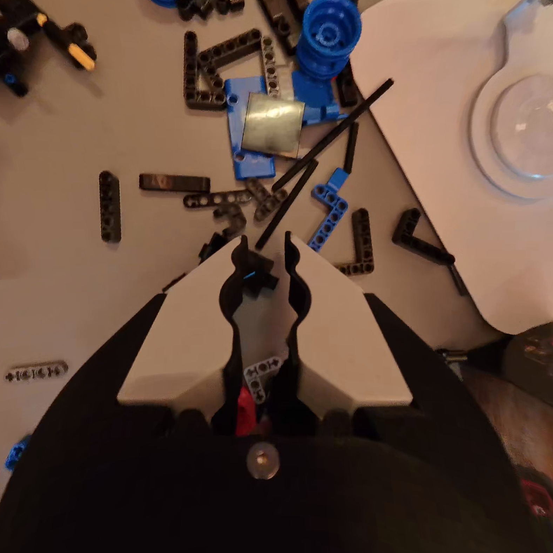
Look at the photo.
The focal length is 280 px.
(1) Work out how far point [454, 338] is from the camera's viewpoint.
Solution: Roughly 7.4 inches
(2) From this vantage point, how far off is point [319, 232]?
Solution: Roughly 6.6 inches
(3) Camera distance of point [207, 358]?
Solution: Roughly 2.8 inches
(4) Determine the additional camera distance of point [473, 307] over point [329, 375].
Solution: Roughly 4.7 inches
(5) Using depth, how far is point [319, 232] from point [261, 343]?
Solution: Roughly 3.0 inches
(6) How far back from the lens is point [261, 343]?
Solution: Roughly 6.8 inches
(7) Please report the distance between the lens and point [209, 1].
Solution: Roughly 5.9 inches
